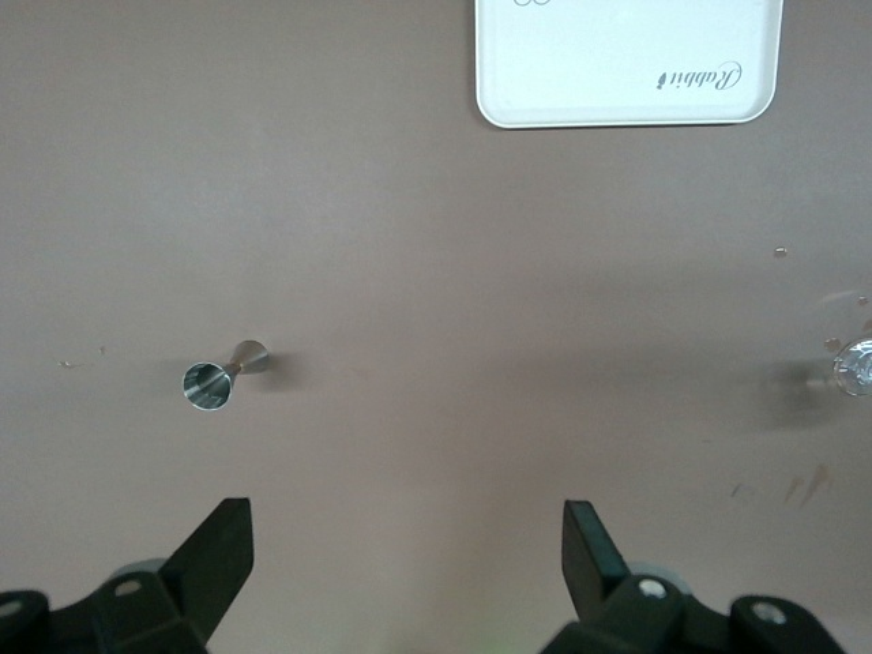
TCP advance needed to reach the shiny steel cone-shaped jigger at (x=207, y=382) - 35.2 cm.
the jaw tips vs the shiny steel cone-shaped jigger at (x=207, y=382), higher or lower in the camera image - Lower.
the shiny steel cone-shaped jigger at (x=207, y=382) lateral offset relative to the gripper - Left 21.9 cm.
